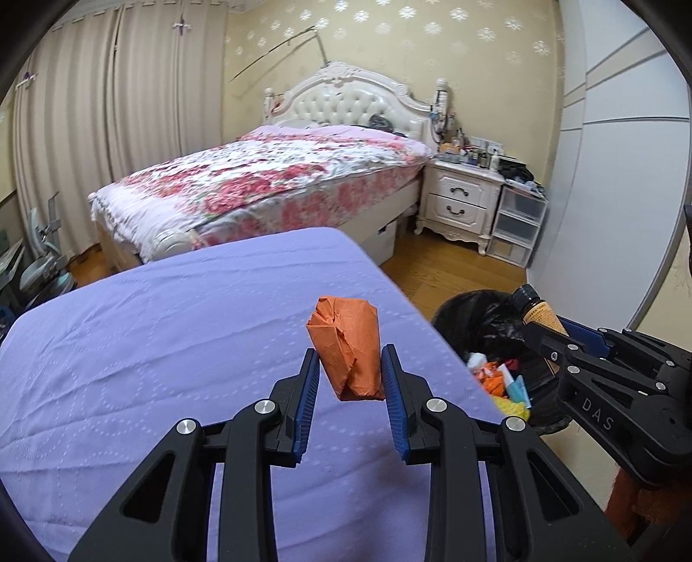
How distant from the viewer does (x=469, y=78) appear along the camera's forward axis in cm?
137.0

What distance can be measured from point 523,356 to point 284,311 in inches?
15.75

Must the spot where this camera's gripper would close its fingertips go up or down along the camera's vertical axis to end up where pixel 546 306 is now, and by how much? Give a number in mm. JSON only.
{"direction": "up", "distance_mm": 24}

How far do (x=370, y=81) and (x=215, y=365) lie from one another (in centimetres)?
235.9

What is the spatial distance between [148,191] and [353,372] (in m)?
1.035

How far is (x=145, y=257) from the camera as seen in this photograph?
431 mm

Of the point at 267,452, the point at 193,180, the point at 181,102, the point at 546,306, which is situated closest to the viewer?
the point at 267,452

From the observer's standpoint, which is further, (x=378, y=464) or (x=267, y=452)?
(x=378, y=464)

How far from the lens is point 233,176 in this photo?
0.736 meters

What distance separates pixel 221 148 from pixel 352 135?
984 mm

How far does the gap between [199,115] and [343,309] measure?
3234 millimetres

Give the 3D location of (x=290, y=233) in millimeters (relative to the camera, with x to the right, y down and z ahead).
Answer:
(-96, -92, 417)

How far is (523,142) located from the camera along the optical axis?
1.432m

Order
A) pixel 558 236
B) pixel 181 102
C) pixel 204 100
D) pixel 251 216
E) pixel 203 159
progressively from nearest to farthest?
1. pixel 251 216
2. pixel 558 236
3. pixel 203 159
4. pixel 181 102
5. pixel 204 100

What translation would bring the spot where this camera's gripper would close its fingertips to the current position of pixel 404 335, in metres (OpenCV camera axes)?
(0.051, 0.007, 0.114)

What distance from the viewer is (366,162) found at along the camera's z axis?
3.418 ft

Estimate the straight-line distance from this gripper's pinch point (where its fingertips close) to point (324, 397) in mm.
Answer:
80

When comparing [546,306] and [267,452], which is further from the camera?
[546,306]

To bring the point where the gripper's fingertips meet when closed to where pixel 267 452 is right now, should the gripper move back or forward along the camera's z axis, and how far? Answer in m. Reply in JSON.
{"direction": "back", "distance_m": 0.067}

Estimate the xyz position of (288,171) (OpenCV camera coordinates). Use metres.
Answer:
(-0.199, -0.383, 0.781)

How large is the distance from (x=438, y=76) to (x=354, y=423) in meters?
2.293

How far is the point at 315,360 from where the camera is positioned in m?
0.113

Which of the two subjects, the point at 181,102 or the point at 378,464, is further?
the point at 181,102

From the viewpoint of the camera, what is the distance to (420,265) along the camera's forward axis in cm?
153.9

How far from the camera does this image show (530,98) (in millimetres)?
1202

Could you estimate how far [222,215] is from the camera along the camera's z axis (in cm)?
54.7

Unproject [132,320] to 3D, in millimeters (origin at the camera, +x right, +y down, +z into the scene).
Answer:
(-265, 37, 242)
